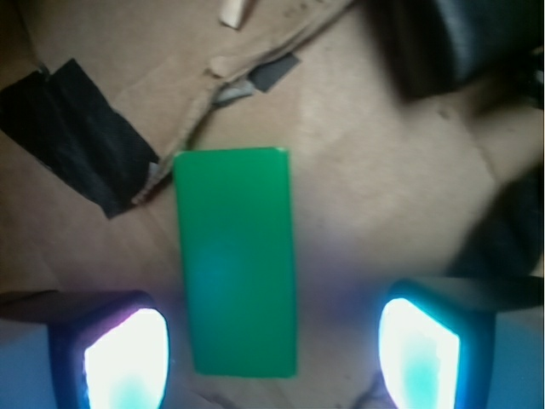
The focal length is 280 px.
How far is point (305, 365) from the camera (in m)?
0.09
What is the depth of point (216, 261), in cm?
7.2
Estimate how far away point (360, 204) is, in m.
0.08
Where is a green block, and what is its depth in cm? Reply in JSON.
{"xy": [232, 192], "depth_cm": 7.0}
